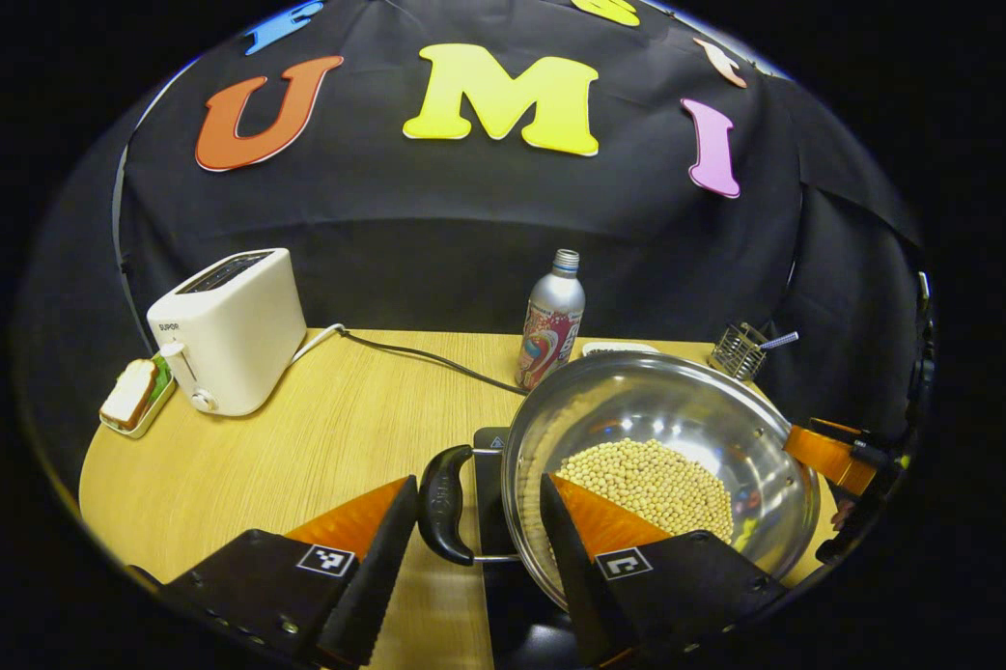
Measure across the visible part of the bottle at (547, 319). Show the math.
Real size ≈ 5.8 cm
Edges: (526, 315), (579, 326)
Apparent size = √((579 − 526)² + (326 − 315)²) = 54 px
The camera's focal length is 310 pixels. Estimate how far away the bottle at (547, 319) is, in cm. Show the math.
Depth = focal length × real size ÷ apparent size = 310 × 5.8 ÷ 54 = 33.3 cm
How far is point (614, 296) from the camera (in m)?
0.567
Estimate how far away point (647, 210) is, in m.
0.479
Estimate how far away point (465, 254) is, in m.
0.513
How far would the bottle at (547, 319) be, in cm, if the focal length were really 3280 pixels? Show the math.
Depth = focal length × real size ÷ apparent size = 3280 × 5.8 ÷ 54 = 352.3 cm
